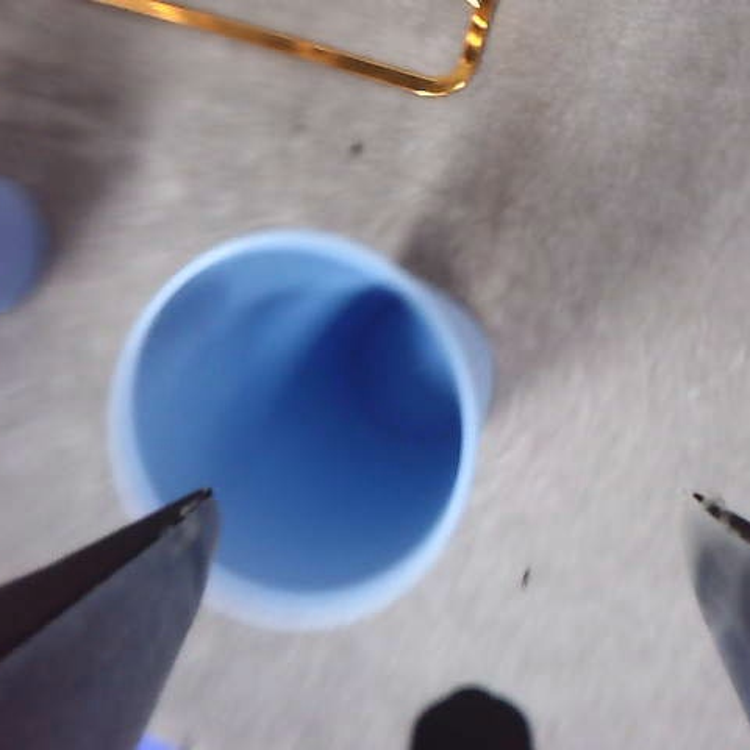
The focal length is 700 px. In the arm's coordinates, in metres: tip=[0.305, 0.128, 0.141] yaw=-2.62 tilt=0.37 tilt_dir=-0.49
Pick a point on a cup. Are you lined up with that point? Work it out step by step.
Cup: pixel (299, 378)
Going straight down, the gripper lands at: (536, 434)
Offset right in the picture ~ -0.072 m
Offset up in the picture ~ 0.021 m
Picture right, in the arm's axes = (cos(yaw), sin(yaw)) = (cos(-2.62), sin(-2.62)) = (-0.867, -0.498)
Picture up, in the arm's axes = (-sin(yaw), cos(yaw)) = (0.498, -0.867)
Move = offset right * picture right + offset up * picture up = -0.072 * (-0.867, -0.498) + 0.021 * (0.498, -0.867) = (0.073, 0.018) m
New position = tip + move = (0.305, 0.128) + (0.073, 0.018) = (0.378, 0.146) m
Length of the move = sqrt(0.073**2 + 0.018**2) = 0.075 m
Lined up (within 0.02 m)? 0.075 >= 0.02, so no
